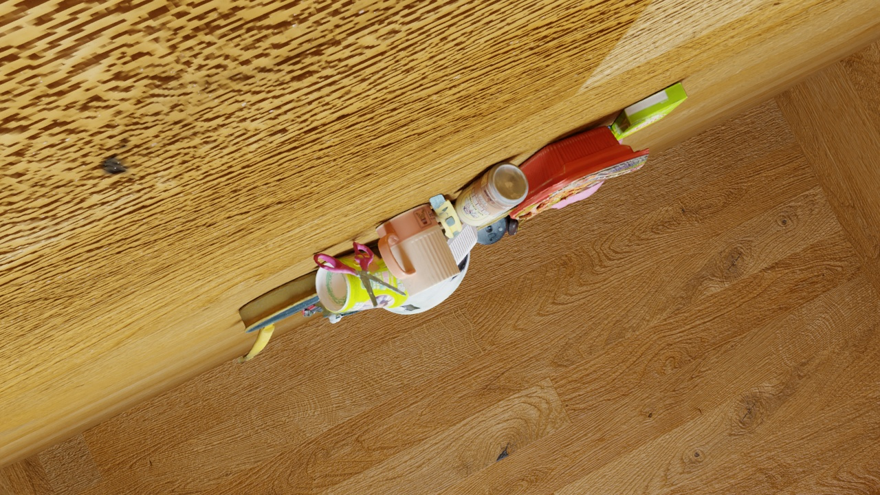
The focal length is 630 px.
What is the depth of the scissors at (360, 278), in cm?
83.3
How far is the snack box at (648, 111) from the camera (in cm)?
94.1
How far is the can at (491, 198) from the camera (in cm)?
85.2
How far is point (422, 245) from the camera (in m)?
0.814
